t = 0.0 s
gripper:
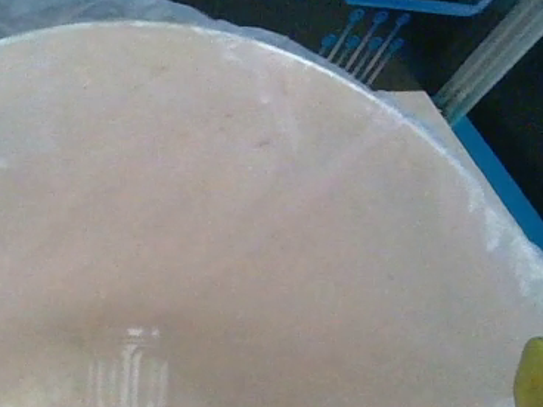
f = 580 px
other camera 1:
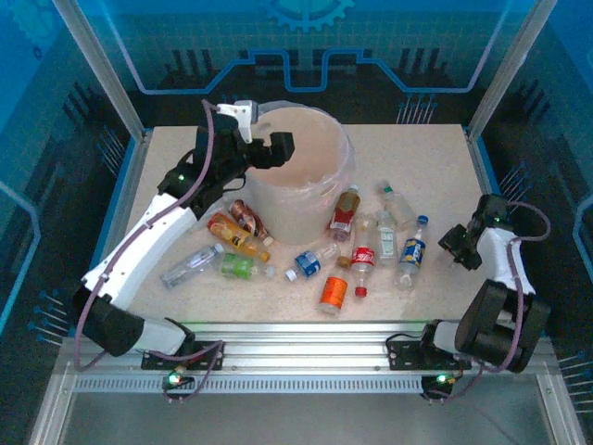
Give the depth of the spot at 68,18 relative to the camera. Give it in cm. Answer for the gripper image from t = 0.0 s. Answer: 20.6
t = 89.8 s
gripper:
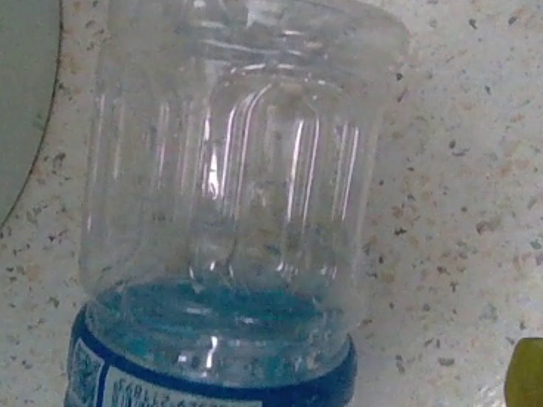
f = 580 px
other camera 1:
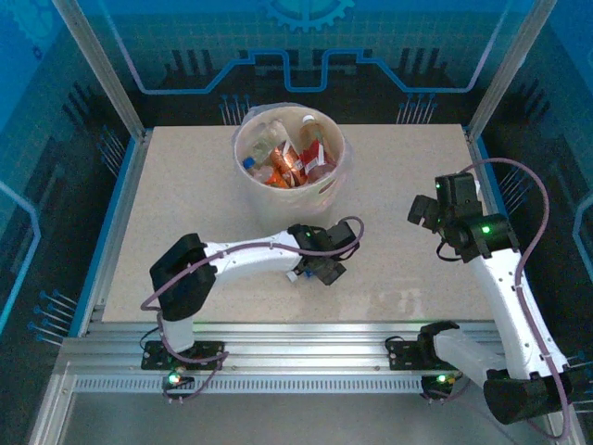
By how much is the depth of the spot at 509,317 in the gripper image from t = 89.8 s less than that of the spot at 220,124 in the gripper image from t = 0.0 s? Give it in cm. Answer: 12.7
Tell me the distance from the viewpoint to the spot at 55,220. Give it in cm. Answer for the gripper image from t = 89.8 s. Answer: 17.3
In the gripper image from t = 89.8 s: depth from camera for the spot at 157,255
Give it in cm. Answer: 12.4
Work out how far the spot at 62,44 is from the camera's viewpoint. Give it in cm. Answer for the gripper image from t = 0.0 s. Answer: 20.7
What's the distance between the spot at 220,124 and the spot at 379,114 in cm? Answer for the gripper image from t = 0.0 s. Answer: 7.6
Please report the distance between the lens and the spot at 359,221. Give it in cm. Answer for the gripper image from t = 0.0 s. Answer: 29.2
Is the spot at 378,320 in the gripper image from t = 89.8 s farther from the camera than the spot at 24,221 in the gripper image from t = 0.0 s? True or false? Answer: false
